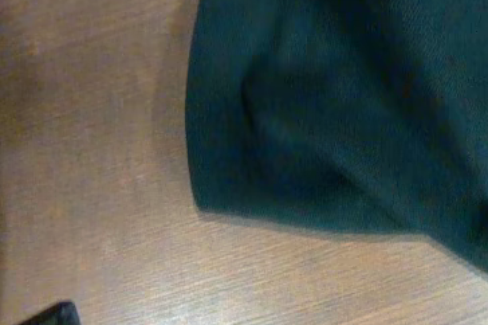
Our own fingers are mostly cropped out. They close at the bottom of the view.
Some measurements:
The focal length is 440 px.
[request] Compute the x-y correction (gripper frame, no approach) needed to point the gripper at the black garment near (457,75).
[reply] 5.6 centimeters right, 3.5 centimeters up
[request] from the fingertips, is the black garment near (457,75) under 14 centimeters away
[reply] Yep
